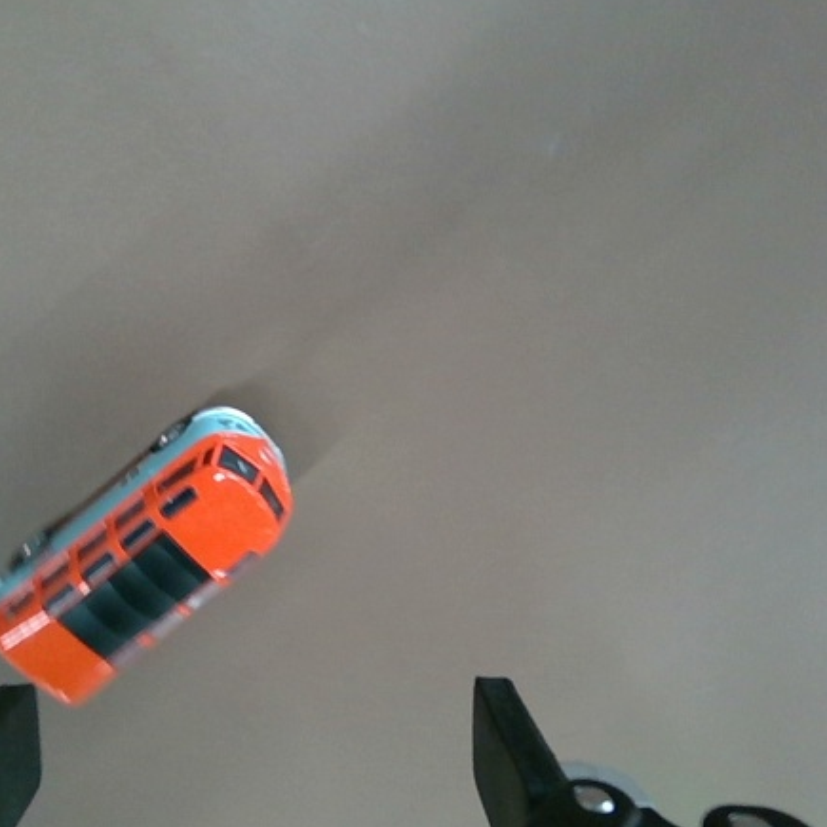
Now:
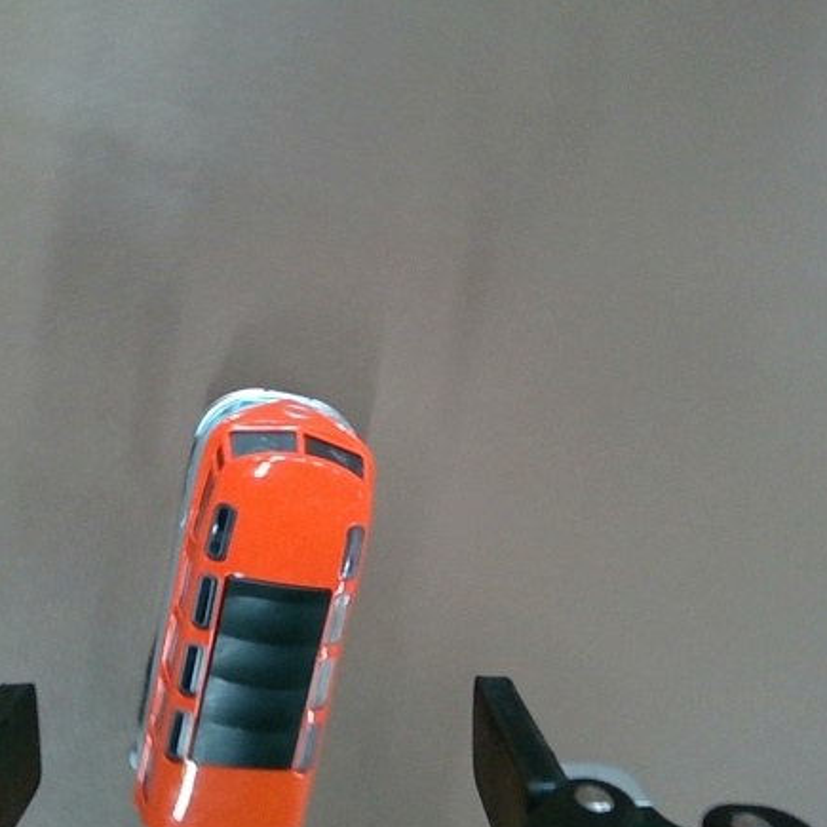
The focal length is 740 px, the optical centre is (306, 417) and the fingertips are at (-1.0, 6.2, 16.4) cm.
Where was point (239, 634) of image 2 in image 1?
[143, 566]
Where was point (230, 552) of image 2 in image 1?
[176, 518]
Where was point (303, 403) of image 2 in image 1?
[271, 449]
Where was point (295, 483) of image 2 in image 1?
[241, 505]
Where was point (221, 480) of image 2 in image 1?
[199, 471]
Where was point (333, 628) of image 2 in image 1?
[195, 599]
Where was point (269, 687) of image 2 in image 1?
[133, 606]
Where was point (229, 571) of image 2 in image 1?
[165, 527]
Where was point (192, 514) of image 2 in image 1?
[163, 474]
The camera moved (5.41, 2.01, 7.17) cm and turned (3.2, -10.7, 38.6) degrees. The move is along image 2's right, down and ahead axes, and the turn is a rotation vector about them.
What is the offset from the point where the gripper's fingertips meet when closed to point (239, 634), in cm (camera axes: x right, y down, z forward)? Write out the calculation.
Match in image 1: (143, 566)
Lens distortion: small
With the camera's turn undone = (143, 566) rotated by (-3.2, 10.7, -38.6) degrees = (414, 630)
Shift in x = 414 - 239 = 175 px
Pixels from centre = 414 - 306 = 108 px
Depth = (focal length * move right - pixels from centre * move ahead) / shift = (740 * 5.41 - 108 * 7.17) / 175 = (4003.4 - 774.36) / 175 = 3229.04 / 175 = 18.5 cm
Right of the camera = (x - centre x) * depth / focal length = (239 - 306) * 18.5 / 740 = -1.7 cm
Down from the camera = (y - centre y) * depth / focal length = (634 - 417) * 18.5 / 740 = 5.4 cm
Offset = (right, down, depth) - fingertips = (-1.7, 5.4, 18.5) - (-1.0, 6.2, 16.4) = (-0.7, -0.8, 2.1) cm
Would the fingertips close on that exact spot? no
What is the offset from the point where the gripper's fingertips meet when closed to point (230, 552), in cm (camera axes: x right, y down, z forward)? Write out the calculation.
Match in image 1: (176, 518)
Lens distortion: small
With the camera's turn undone = (176, 518) rotated by (-3.2, 10.7, -38.6) degrees = (410, 571)
Shift in x = 410 - 230 = 180 px
Pixels from centre = 410 - 306 = 104 px
Depth = (focal length * move right - pixels from centre * move ahead) / shift = (740 * 5.41 - 104 * 7.17) / 180 = (4003.4 - 745.68) / 180 = 3257.72 / 180 = 18.1 cm
Right of the camera = (x - centre x) * depth / focal length = (230 - 306) * 18.1 / 740 = -1.9 cm
Down from the camera = (y - centre y) * depth / focal length = (552 - 417) * 18.1 / 740 = 3.3 cm
Offset = (right, down, depth) - fingertips = (-1.9, 3.3, 18.1) - (-1.0, 6.2, 16.4) = (-0.9, -2.9, 1.7) cm
Would the fingertips close on that exact spot? no
